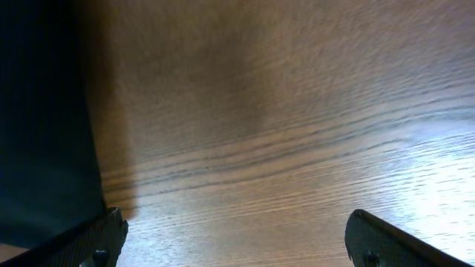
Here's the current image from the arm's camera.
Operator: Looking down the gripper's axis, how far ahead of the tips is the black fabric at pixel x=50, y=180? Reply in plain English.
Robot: I'd say 8.6 cm.
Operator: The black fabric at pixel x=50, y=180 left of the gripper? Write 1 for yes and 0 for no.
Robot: 1
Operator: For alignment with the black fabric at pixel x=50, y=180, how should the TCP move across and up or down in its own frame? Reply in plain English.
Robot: It's 15.0 cm to the left and 4.4 cm down.
